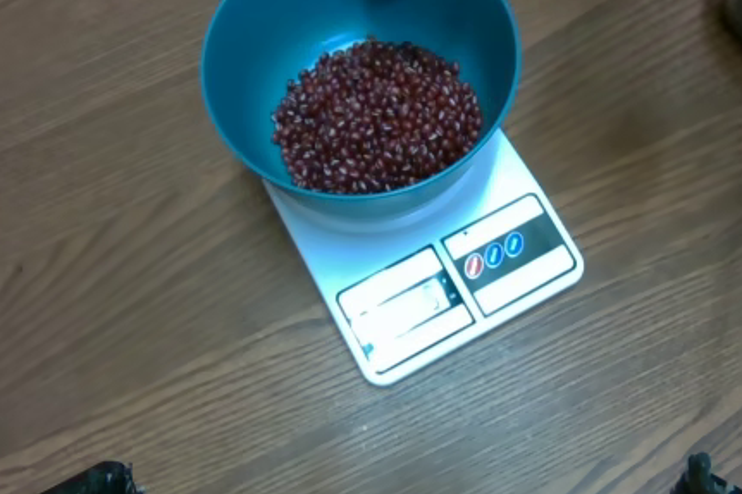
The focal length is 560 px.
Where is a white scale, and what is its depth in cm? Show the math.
Position in the image: (429, 272)
Opposite edges: (319, 288), (532, 178)
Size in the image = √((532 - 319)² + (288 - 178)²) = 240 px
Actual size ≈ 15.1 cm
Distance = focal length · actual size / size in the image = 560 · 15.1 / 240 = 35.2 cm
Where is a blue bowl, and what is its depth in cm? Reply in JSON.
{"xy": [279, 26], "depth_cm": 33.6}
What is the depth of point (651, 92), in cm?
39.8
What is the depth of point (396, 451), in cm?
33.5
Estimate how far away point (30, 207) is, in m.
0.391
